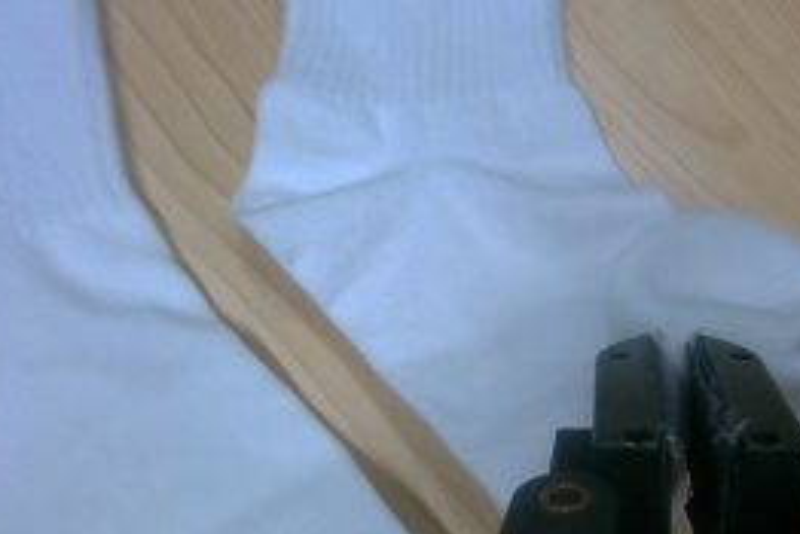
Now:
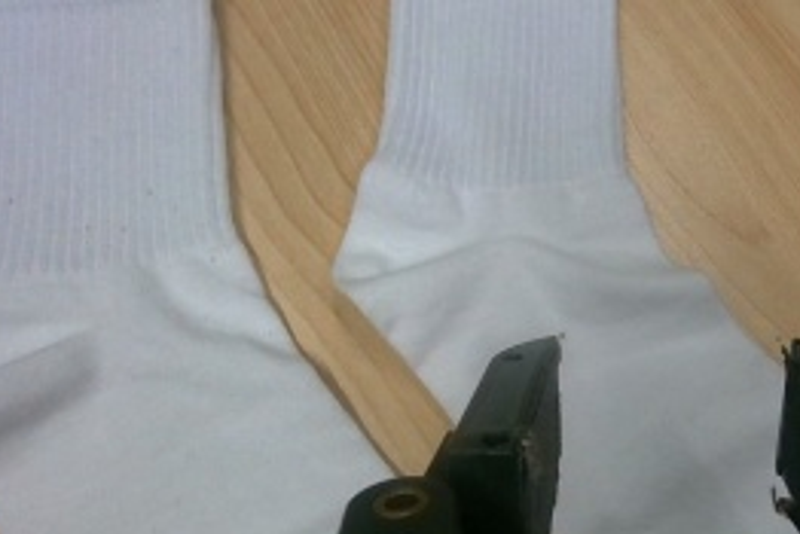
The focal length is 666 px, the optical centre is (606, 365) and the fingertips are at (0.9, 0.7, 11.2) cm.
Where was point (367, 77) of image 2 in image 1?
[266, 3]
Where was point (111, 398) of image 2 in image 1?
[1, 390]
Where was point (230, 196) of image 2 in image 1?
[123, 152]
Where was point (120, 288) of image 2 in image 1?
out of view
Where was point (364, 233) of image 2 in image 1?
[270, 167]
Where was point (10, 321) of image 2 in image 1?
out of view
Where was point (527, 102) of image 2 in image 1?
[449, 7]
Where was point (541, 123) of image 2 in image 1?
[464, 29]
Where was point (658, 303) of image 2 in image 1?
[612, 222]
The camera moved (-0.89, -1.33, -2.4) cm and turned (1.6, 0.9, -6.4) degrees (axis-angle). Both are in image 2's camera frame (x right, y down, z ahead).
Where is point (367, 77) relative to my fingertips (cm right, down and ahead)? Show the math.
In image 1: (266, 3)
Lens distortion: small
Without the rotation = (266, 3) rotated by (-1.6, -0.9, 6.4) degrees = (299, -12)
Shift in y = -12 - 77 = -89 px
Pixels from centre = -12 - 365 = -377 px
Depth = (focal length * move down - pixels from centre * move ahead) / shift = (666 * (-1.33) - (-377) * (-2.4)) / (-89) = (-885.78 - 904.8) / (-89) = -1790.58 / (-89) = 20.1 cm
Right of the camera = (x - centre x) * depth / focal length = (367 - 606) * 20.1 / 666 = -7.2 cm
Down from the camera = (y - centre y) * depth / focal length = (77 - 365) * 20.1 / 666 = -8.7 cm
Offset = (right, down, depth) - fingertips = (-7.2, -8.7, 20.1) - (0.9, 0.7, 11.2) = (-8.1, -9.4, 8.9) cm
Would closing now pinch that exact spot? no
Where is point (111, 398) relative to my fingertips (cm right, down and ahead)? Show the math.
In image 1: (1, 390)
Lens distortion: small
Without the rotation = (1, 390) rotated by (-1.6, -0.9, 6.4) degrees = (-18, 340)
Shift in x = -18 - 111 = -129 px
Pixels from centre = -18 - 606 = -624 px
Depth = (focal length * move right - pixels from centre * move ahead) / shift = (666 * (-0.89) - (-624) * (-2.4)) / (-129) = (-592.74 - 1497.6) / (-129) = -2090.34 / (-129) = 16.2 cm
Right of the camera: about -12.2 cm
Down from the camera: about 0.8 cm
Offset = (right, down, depth) - fingertips = (-12.2, 0.8, 16.2) - (0.9, 0.7, 11.2) = (-13.1, 0.1, 5.0) cm
Would closing now pinch that exact spot? no
